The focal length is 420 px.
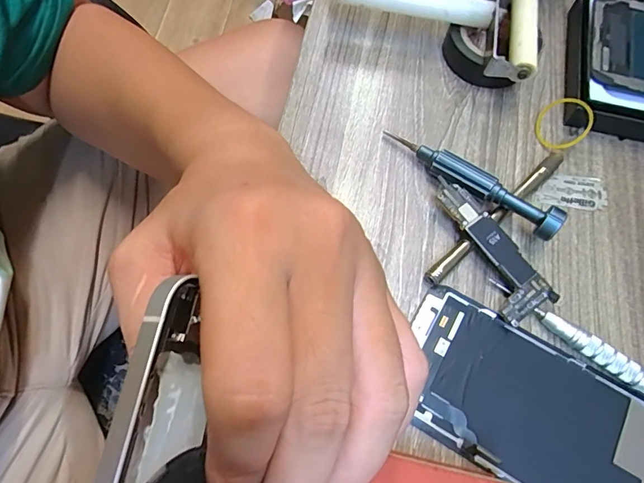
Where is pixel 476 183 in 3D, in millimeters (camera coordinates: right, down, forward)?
(82, -31, 227)

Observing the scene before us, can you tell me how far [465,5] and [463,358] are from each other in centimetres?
20.2

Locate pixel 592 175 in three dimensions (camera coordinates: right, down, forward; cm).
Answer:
(15.8, -3.8, 24.8)

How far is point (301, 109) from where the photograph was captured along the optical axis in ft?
0.853

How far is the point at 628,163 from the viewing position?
25.1 cm

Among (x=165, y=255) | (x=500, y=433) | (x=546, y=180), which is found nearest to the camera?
(x=165, y=255)

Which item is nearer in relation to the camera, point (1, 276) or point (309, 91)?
point (309, 91)

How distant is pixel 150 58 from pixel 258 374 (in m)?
0.243

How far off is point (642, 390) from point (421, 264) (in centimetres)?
11.6

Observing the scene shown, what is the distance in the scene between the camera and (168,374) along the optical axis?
117 mm

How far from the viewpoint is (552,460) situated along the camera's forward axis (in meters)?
0.193

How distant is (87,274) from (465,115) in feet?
1.083

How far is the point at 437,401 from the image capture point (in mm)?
200

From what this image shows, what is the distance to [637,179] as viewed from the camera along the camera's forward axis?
247 mm

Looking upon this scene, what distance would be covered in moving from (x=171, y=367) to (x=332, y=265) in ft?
0.177

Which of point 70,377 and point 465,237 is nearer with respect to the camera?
point 465,237

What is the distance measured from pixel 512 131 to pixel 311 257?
0.195m

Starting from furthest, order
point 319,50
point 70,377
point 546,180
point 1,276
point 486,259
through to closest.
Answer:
point 70,377 → point 1,276 → point 319,50 → point 546,180 → point 486,259

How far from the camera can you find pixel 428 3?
252 millimetres

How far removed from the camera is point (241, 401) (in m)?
0.099

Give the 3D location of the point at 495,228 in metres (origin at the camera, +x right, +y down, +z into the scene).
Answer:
(0.091, -0.007, 0.221)

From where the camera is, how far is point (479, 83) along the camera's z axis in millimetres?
267

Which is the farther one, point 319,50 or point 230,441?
point 319,50
